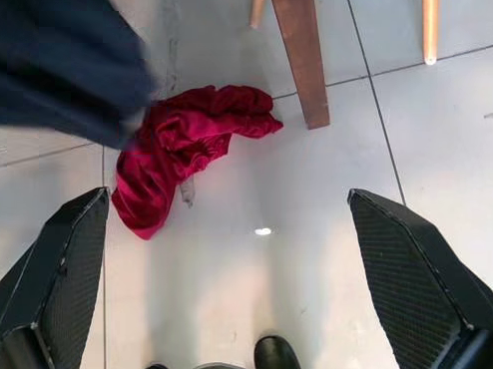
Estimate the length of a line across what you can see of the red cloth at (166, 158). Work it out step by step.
Real size ≈ 38.0 cm
Endpoints: (113, 204), (251, 87)
Size in pixels = sqrt((251 - 113)^2 + (204 - 87)^2) = 181 px
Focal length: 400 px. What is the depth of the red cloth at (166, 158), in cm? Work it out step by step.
Distance = focal length * real size / size in pixels = 400 * 38.0 / 181 = 84.0 cm
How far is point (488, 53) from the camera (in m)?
0.698
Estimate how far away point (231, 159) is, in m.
0.807
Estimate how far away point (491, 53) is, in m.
0.696
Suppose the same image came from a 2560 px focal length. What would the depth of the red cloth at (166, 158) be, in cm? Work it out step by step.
Distance = focal length * real size / size in pixels = 2560 * 38.0 / 181 = 537.5 cm
